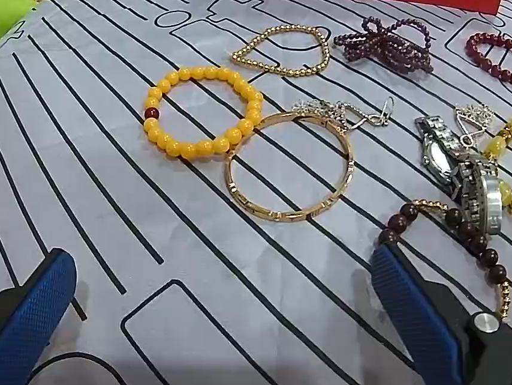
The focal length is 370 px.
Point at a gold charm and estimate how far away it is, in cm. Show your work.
Location: (238, 54)
Edge pixels: (236, 50), (329, 50)
Span in pixels = 329 - 236 = 93 px
Physical span: about 5.7 cm
Depth = focal length * physical span / span in pixels = 370 * 5.7 / 93 = 22.7 cm
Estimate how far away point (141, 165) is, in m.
0.17
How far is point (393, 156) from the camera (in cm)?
16.0
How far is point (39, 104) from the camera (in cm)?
20.3
